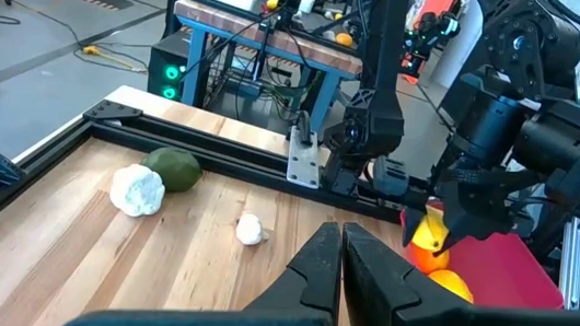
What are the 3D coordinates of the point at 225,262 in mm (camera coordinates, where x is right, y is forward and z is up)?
(-71, 394, -110)

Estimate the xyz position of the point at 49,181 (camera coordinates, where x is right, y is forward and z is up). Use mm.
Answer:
(-275, 420, -21)

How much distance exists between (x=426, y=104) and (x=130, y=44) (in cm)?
326.3

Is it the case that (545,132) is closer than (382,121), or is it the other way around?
(545,132)

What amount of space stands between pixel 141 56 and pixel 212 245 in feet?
10.333

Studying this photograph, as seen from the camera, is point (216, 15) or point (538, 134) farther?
point (216, 15)

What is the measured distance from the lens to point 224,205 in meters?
0.474

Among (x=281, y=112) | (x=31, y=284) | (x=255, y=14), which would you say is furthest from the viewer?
(x=281, y=112)

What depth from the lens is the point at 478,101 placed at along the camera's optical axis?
34.0 cm

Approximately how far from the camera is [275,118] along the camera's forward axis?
2584 mm

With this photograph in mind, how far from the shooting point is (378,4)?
0.464m

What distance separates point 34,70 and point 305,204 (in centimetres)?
263.0

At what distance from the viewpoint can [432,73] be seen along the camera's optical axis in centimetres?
472.5

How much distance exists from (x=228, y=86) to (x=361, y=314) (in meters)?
2.587

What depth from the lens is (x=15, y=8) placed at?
10.456 ft

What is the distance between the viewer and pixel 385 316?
0.060 meters

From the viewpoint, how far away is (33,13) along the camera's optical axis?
10.548 ft

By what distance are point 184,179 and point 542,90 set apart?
1.287 feet

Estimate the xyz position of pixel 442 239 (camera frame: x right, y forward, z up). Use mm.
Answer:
(179, 402, -89)

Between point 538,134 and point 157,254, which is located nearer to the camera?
point 538,134

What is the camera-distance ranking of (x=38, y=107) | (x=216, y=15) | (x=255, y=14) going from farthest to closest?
(x=38, y=107)
(x=255, y=14)
(x=216, y=15)

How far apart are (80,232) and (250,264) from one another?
0.178 meters

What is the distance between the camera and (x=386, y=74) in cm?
46.9
